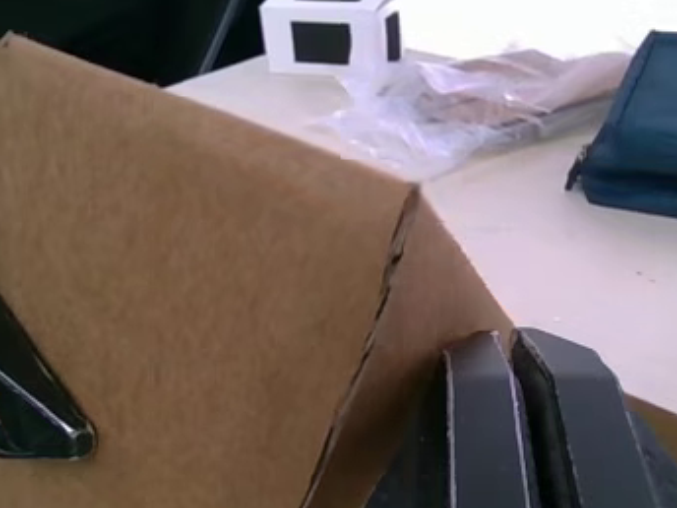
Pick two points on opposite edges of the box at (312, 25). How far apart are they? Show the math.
True size ≈ 13.1 cm
Edge pixels: (264, 25), (398, 25)
Apparent size = 398 − 264 = 134 px
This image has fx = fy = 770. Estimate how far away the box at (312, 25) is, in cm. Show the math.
Depth = focal length × true size / apparent size = 770 × 13.1 / 134 = 75.3 cm
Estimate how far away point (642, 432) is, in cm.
7.5
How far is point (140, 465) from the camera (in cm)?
10.6
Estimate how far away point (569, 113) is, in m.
0.583
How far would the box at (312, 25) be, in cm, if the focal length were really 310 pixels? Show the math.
Depth = focal length × true size / apparent size = 310 × 13.1 / 134 = 30.3 cm
